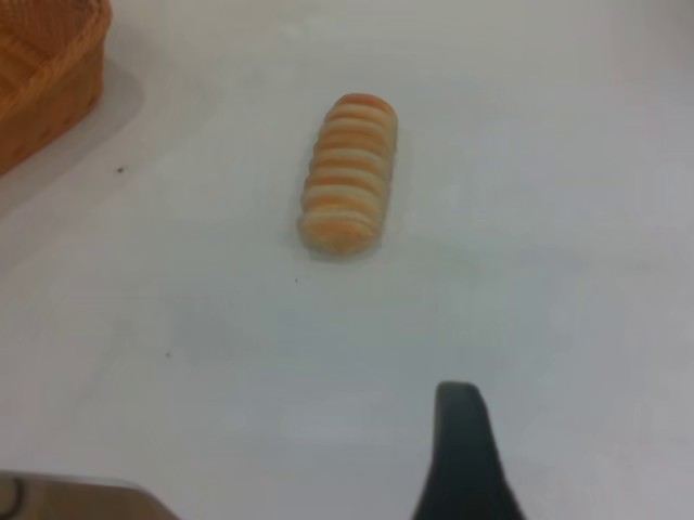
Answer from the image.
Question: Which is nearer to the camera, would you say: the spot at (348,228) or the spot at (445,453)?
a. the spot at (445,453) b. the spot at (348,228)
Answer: a

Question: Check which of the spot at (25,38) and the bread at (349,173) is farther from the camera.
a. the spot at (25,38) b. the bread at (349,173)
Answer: a

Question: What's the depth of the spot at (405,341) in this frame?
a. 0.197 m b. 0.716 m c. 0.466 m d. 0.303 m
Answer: c

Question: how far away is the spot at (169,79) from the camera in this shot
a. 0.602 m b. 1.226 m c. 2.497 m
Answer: a

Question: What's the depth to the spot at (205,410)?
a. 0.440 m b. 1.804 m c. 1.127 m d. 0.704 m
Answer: a

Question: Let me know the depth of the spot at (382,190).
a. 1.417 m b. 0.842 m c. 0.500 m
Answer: c

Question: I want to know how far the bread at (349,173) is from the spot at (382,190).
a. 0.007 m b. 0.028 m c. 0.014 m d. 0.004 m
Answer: b

